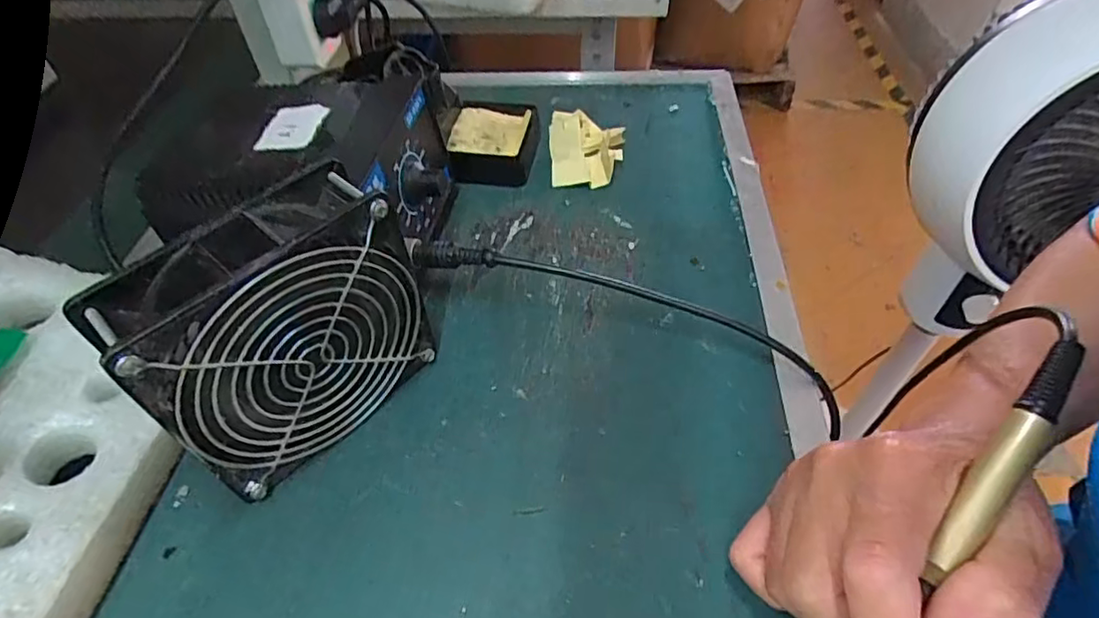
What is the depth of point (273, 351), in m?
0.251
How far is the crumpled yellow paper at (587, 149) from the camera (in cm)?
44.5
